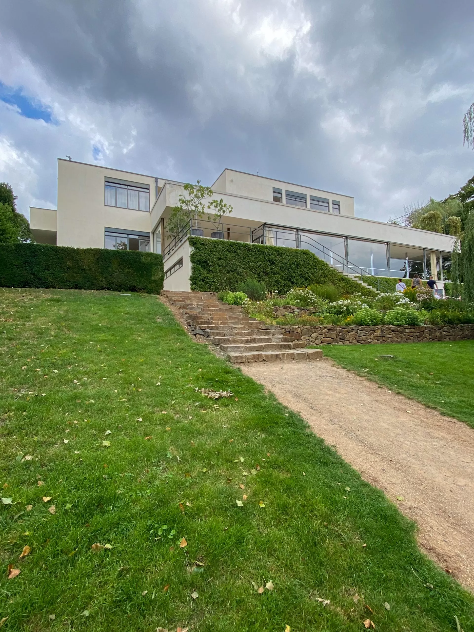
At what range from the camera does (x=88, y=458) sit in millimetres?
2619

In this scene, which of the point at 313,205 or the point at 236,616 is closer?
the point at 236,616

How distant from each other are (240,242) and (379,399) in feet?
37.2

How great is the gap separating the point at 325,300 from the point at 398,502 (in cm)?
1038

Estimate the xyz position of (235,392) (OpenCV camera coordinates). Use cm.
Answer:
(-2, 119, 462)

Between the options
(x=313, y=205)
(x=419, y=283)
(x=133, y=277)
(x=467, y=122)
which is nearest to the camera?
(x=467, y=122)

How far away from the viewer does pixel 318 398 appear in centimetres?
476

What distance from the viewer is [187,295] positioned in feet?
39.8

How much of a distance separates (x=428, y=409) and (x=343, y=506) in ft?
10.4

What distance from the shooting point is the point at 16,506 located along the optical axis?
2068mm

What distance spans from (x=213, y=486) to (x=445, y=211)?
37.7 meters

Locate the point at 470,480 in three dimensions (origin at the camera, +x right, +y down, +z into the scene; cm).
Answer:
(229, 161, 289)

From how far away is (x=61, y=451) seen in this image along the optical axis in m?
2.70

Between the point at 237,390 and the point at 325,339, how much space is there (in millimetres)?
5507

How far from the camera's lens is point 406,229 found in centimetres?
2255

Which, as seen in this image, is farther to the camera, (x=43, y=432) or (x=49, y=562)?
(x=43, y=432)

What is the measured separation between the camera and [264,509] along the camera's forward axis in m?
2.25

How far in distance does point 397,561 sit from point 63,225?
22.3 meters

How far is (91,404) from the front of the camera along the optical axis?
12.0 feet

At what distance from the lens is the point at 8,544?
1.80m

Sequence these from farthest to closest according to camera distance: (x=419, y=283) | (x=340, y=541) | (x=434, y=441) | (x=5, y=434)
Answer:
(x=419, y=283), (x=434, y=441), (x=5, y=434), (x=340, y=541)

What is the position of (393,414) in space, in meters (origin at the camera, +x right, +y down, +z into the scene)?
(2.31, 1.46, 4.37)

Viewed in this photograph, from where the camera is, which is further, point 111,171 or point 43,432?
point 111,171
